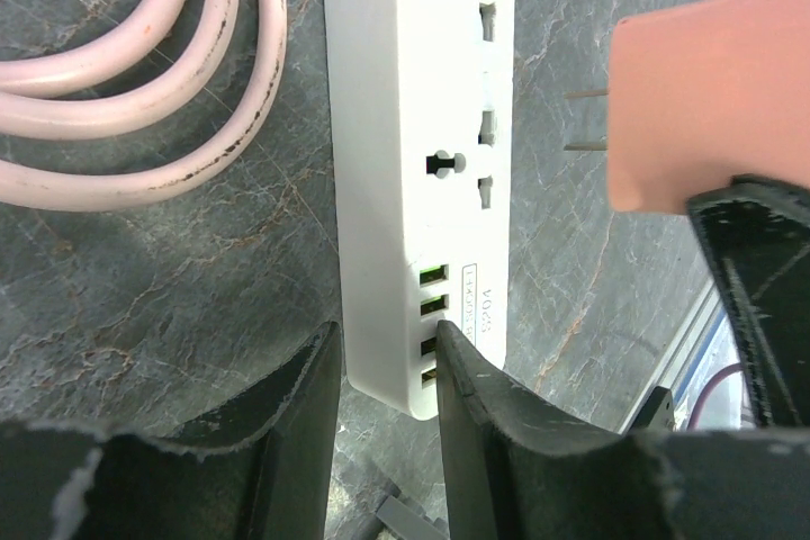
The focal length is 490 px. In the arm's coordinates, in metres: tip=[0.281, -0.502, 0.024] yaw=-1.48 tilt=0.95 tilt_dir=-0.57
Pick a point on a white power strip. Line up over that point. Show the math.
White power strip: pixel (417, 53)
Spot straight below the gripper: (384, 332)
Error right in the image ~ 0.000 m
Error up in the image ~ 0.077 m
Image right, in the arm's axes = (cos(yaw), sin(yaw)) = (cos(-1.48), sin(-1.48)) = (0.091, -0.996)
Image up, in the arm's axes = (-sin(yaw), cos(yaw)) = (0.996, 0.091)
Move = error right * image right + error up * image up = 0.000 * (0.091, -0.996) + 0.077 * (0.996, 0.091) = (0.077, 0.007) m
Target = tip + move = (0.281, -0.502) + (0.077, 0.007) = (0.358, -0.495) m
Length of the move = sqrt(0.077**2 + 0.007**2) = 0.077 m
Already lined up (within 0.02 m)? 0.077 >= 0.02, so no
